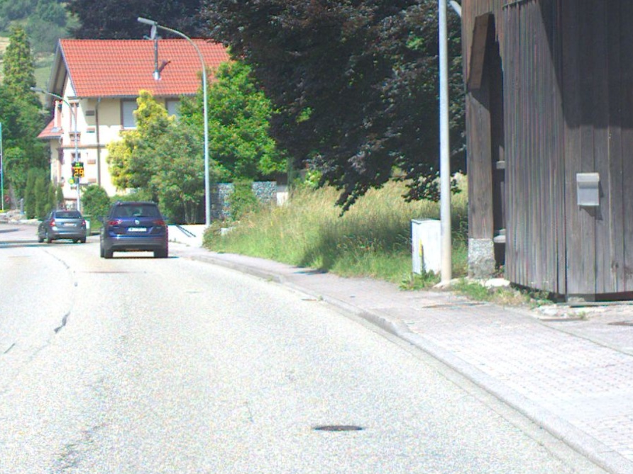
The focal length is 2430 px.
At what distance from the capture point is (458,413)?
1692 centimetres

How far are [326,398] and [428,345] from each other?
21.1 ft

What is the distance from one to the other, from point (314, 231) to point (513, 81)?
21.0m

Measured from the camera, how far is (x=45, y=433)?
50.0 feet

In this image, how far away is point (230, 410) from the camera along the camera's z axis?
17.0 metres

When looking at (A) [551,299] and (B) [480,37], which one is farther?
(B) [480,37]

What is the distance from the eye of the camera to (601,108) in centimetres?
2681

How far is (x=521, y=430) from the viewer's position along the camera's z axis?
51.2ft

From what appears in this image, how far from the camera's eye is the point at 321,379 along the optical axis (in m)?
19.8

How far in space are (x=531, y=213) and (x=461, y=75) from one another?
9933mm

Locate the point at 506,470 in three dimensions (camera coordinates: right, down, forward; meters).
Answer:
(1.04, 1.28, 13.35)

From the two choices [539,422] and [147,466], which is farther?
[539,422]

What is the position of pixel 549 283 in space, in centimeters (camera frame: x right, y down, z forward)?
(280, 55, 2937)

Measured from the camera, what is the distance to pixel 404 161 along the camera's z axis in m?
42.7

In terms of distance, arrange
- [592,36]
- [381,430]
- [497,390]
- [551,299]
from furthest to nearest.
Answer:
[551,299]
[592,36]
[497,390]
[381,430]

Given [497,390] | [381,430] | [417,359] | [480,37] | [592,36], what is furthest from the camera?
[480,37]

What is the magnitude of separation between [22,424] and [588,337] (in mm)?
8771

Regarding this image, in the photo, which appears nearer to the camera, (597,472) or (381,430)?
(597,472)

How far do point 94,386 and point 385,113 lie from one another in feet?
74.0

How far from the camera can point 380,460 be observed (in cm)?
1370

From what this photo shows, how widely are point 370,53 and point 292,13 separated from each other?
1583 millimetres

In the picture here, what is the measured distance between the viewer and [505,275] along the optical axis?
34627 millimetres

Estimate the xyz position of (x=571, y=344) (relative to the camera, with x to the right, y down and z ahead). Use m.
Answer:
(2.36, 0.99, 22.52)
